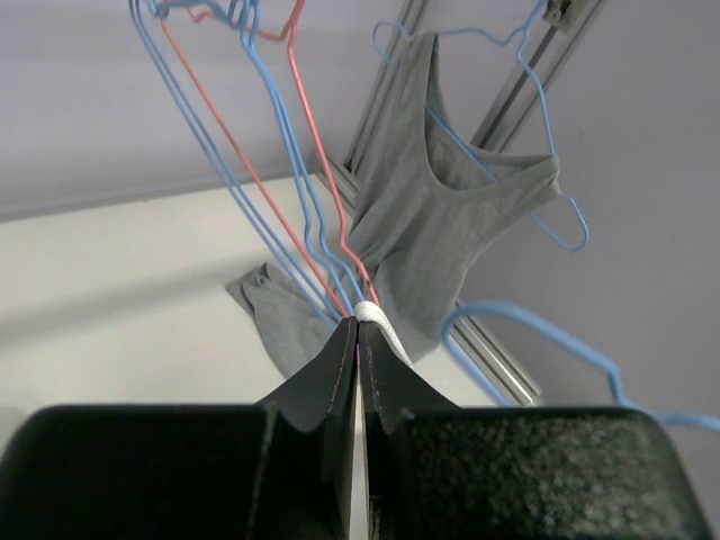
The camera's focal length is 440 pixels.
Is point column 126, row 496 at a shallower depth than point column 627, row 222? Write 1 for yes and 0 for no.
1
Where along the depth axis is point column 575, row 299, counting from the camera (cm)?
67.8
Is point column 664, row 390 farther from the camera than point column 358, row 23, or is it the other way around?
point column 358, row 23
